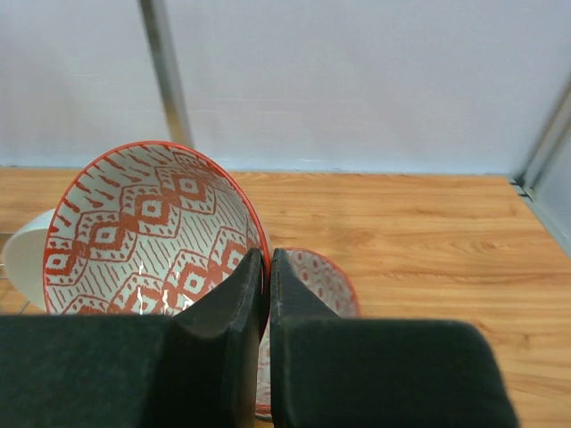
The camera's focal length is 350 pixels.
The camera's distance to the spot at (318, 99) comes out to 49.9 cm.
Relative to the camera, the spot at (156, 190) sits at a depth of 17.1 cm.
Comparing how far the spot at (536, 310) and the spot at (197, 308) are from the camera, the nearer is the spot at (197, 308).
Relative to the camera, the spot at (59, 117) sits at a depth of 52.7 cm.
